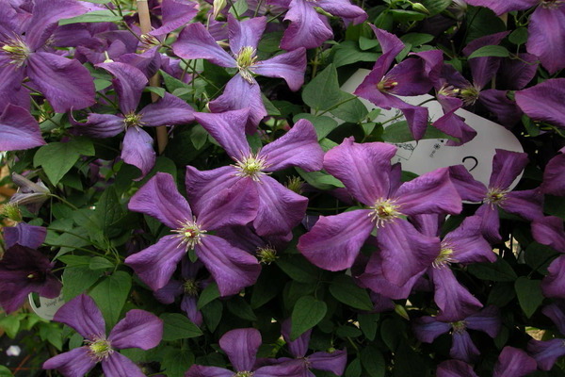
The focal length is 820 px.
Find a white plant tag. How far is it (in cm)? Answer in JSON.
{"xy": [437, 147], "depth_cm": 51.6}
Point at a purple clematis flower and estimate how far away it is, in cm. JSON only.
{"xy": [379, 213], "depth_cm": 44.6}
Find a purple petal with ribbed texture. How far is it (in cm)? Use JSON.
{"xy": [336, 239], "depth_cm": 43.6}
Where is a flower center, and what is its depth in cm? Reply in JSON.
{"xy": [250, 167], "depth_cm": 45.6}
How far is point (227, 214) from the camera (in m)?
0.445
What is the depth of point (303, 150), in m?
0.460
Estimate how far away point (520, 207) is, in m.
0.503
